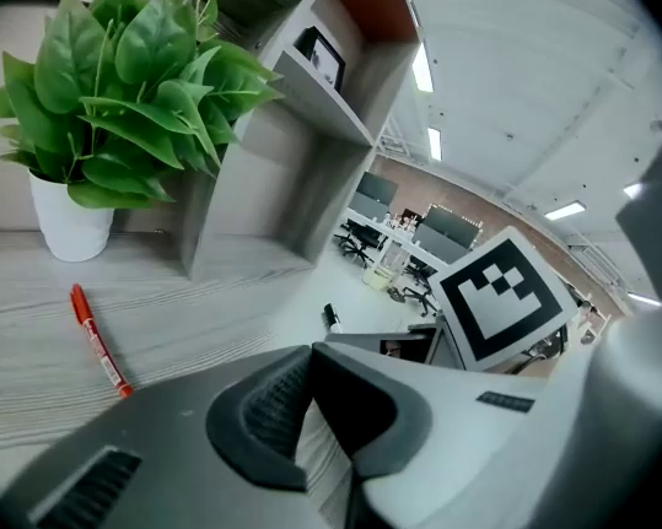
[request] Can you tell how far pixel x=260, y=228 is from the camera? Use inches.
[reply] 15.2 in.
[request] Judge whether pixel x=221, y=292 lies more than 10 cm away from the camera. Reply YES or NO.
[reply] YES.
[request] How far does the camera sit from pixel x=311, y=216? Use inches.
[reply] 15.5 in.
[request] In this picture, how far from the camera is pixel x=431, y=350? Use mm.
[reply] 96 mm.
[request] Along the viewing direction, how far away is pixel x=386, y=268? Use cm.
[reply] 250.3 cm.
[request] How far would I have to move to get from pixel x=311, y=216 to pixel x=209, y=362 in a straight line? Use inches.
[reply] 13.1 in.
